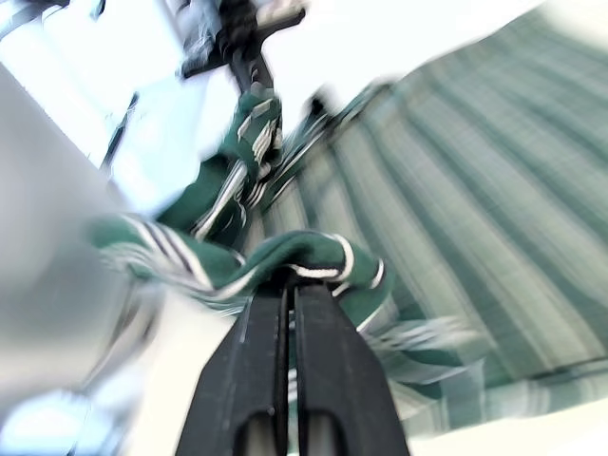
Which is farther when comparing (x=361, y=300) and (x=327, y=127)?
(x=327, y=127)

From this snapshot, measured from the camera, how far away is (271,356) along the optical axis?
61 millimetres

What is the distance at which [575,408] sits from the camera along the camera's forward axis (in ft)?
0.467

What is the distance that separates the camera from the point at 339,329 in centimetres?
6.6

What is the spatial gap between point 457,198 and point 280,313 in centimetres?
18.8

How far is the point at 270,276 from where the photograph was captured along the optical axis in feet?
0.291

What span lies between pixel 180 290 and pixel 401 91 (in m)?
0.298

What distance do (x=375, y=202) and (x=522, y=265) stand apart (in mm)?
110

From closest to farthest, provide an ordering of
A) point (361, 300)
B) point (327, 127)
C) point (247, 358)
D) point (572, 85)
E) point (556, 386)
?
point (247, 358) < point (361, 300) < point (556, 386) < point (572, 85) < point (327, 127)

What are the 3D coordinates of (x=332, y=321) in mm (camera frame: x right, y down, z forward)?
(7, 18, 68)

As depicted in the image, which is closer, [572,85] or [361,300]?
[361,300]

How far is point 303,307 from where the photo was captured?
72mm

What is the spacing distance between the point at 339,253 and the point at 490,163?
185 millimetres

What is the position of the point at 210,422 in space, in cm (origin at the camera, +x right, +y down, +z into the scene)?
(-1.6, 3.1, 5.1)

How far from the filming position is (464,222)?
7.77 inches

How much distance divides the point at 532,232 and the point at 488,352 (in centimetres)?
7.9

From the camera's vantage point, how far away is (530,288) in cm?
16.5

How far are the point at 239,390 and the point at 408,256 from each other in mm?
177

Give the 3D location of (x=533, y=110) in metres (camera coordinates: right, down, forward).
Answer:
(0.183, -0.109, 0.228)

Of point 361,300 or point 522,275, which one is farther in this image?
point 522,275

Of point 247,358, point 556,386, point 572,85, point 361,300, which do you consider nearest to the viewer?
point 247,358

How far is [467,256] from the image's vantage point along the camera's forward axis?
186 mm

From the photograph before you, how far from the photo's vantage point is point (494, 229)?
0.186 metres
